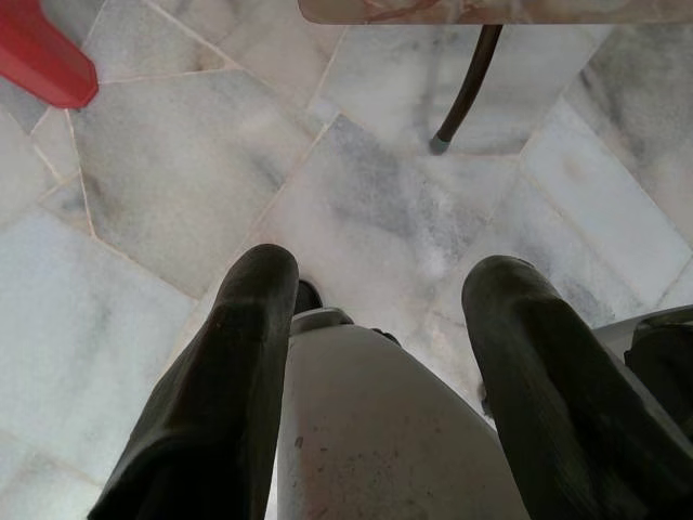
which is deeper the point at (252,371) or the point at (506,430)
the point at (506,430)
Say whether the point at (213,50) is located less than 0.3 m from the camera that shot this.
no
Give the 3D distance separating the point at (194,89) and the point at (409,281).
approx. 0.413 m
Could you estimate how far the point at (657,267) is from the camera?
approx. 0.688 m
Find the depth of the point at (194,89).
approx. 0.628 m
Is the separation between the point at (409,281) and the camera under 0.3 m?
no
